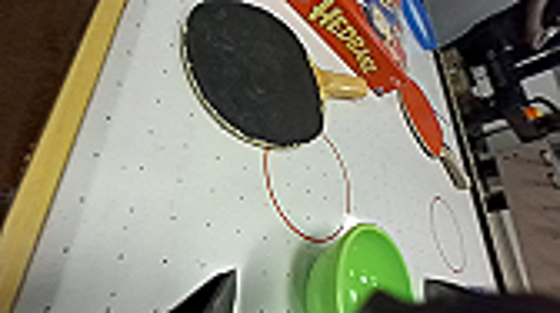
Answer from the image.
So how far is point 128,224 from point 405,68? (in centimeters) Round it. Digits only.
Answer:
45
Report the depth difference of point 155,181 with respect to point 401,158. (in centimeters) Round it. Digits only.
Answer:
-29
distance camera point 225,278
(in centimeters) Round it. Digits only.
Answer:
11
